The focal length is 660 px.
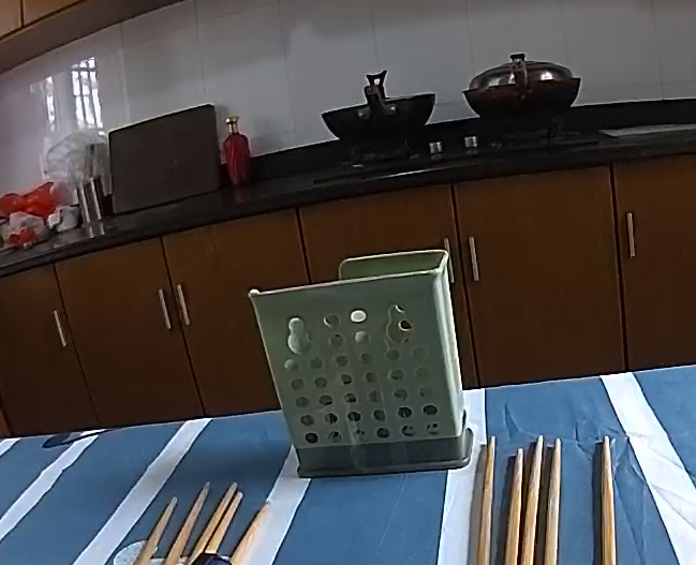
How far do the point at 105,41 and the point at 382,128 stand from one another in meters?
1.222

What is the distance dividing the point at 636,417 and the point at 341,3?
6.182 ft

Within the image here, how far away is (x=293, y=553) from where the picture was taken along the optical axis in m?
0.385

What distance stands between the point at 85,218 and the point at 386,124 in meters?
1.194

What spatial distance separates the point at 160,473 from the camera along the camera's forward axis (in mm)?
533

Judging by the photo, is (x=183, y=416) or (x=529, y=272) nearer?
(x=529, y=272)

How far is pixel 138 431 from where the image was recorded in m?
0.636

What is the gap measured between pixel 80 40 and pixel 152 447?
2131 mm

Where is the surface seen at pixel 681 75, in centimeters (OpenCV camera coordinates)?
(102.1, -69.8, 186.1)

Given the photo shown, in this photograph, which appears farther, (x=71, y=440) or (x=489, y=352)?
(x=489, y=352)

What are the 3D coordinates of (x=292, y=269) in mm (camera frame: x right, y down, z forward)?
(-139, -33, 1648)

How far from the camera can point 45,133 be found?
233.8cm

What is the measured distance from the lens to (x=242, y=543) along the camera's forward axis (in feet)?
1.309

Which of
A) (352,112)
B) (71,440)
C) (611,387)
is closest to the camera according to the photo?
(611,387)

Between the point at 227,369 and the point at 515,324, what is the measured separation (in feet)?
2.495

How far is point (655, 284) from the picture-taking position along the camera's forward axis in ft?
4.883

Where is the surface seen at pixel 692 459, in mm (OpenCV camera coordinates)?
(224, 115, 383)

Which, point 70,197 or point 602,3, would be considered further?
point 70,197

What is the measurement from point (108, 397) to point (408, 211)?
1.017 metres

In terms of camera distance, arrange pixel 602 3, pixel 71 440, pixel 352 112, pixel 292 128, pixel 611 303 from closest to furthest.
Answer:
pixel 71 440 → pixel 611 303 → pixel 352 112 → pixel 602 3 → pixel 292 128

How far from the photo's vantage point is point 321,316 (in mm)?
439

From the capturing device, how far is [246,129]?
7.136 feet

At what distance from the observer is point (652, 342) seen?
152.5 centimetres
